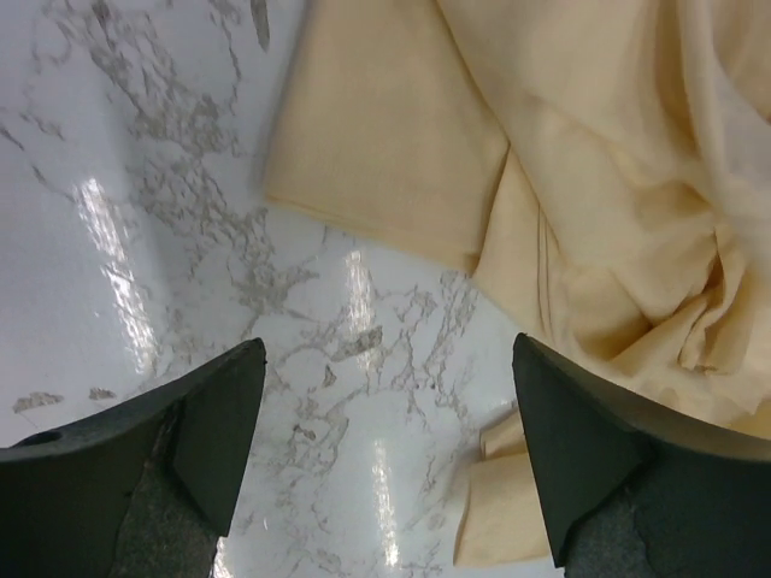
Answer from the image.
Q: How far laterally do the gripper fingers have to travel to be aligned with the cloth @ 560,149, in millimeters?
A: Estimate: 70 mm to the right.
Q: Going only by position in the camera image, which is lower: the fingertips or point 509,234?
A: The fingertips are lower in the camera image.
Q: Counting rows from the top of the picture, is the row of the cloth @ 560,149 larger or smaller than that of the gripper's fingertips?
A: The row number is smaller for the cloth @ 560,149.
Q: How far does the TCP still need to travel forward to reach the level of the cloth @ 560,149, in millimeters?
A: Approx. 84 mm.
